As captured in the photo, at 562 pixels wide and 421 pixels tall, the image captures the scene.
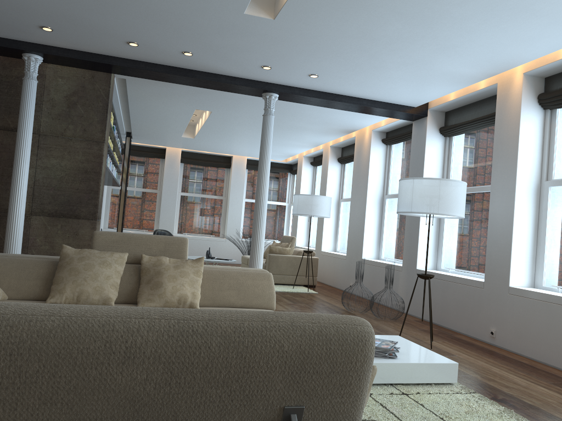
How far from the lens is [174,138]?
37.8ft

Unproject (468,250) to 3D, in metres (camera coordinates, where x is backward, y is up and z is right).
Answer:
(-6.44, -0.53, 2.48)

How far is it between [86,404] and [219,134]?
393 inches

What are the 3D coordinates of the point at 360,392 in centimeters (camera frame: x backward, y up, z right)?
(-84, -32, 14)

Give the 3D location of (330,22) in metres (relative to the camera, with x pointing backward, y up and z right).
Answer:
(-4.42, 1.71, 0.45)

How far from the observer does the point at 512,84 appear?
5.46 metres

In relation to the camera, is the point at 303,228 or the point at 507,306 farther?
the point at 303,228

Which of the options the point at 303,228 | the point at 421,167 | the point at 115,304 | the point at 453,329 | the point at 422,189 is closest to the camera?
the point at 115,304

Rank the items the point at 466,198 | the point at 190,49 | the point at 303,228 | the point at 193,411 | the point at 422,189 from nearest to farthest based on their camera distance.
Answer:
the point at 193,411 < the point at 422,189 < the point at 190,49 < the point at 466,198 < the point at 303,228

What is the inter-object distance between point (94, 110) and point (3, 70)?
1125 mm

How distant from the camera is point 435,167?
279 inches

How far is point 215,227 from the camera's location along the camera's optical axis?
45.1ft

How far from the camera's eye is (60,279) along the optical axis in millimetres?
3670

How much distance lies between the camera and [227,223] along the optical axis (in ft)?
44.3

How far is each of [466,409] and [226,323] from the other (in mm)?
2934

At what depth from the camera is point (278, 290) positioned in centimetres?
838

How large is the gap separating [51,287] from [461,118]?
555 centimetres

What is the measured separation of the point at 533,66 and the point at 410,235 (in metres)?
2.90

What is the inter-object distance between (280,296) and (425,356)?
4133 millimetres

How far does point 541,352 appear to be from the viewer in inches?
186

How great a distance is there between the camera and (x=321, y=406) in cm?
83

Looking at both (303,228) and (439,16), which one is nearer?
(439,16)
